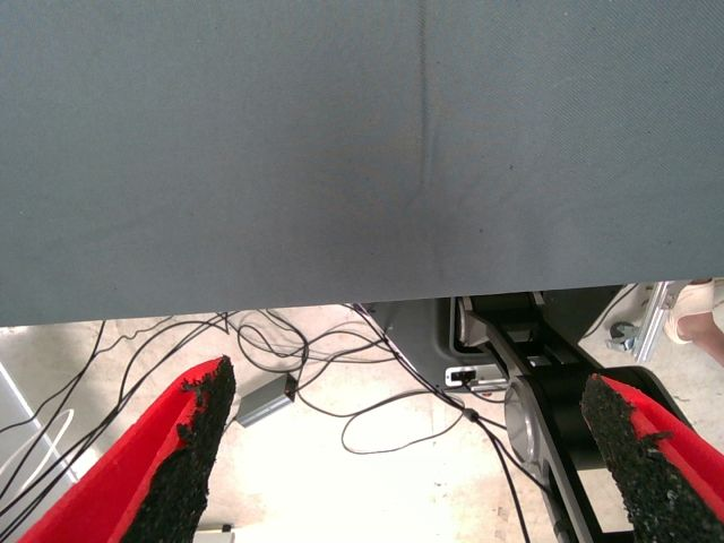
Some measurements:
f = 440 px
The camera is separated from the spot at pixel (218, 334) by 134.1 cm.
The z-distance from the camera to the spot at pixel (406, 463) is 166.3 cm.
The depth at the spot at pixel (195, 247) is 24.5 cm.
The spot at pixel (195, 247) and the spot at pixel (295, 510) are 184.8 cm apart.
Along the camera's viewing axis, the spot at pixel (295, 510) is 179.6 cm out.
